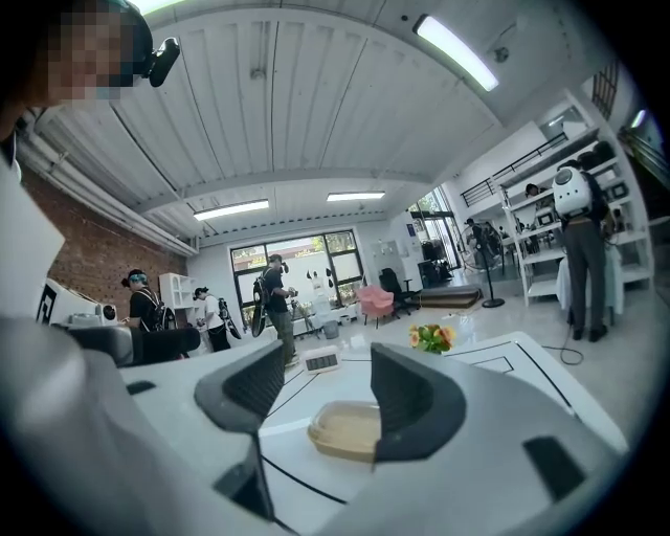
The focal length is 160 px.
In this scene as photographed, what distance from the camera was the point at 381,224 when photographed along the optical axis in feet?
14.490

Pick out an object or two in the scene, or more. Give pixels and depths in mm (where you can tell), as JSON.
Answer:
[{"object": "shallow tan tray", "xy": [351, 426]}, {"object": "pink-and-dark box", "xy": [320, 362], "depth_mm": 500}]

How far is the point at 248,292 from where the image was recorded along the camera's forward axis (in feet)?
12.053

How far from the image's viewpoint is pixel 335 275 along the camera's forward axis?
13.228 ft

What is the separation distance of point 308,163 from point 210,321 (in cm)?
312.6

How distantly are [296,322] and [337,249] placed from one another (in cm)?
209.0

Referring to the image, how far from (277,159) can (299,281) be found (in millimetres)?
2670

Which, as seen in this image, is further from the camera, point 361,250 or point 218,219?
point 361,250

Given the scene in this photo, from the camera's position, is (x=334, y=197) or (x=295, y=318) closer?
(x=334, y=197)

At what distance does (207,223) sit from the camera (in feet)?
9.042

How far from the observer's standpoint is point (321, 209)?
3.652 meters

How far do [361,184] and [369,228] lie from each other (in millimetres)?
1581

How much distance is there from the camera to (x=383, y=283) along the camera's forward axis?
367.2 centimetres

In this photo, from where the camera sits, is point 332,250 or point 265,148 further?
point 332,250

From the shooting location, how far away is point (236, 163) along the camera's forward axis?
1.704m

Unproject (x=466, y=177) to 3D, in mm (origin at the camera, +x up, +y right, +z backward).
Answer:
(2307, 3530, -2984)

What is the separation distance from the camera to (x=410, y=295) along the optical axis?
3.406 metres

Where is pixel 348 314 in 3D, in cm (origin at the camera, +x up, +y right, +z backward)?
(-114.9, 46.6, -373.4)
